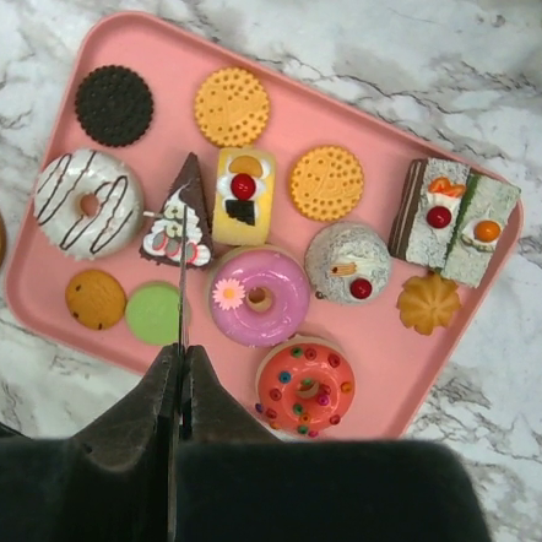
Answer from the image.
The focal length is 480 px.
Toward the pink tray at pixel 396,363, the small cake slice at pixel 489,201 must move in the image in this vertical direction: down.
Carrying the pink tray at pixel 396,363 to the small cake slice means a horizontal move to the right in the frame.
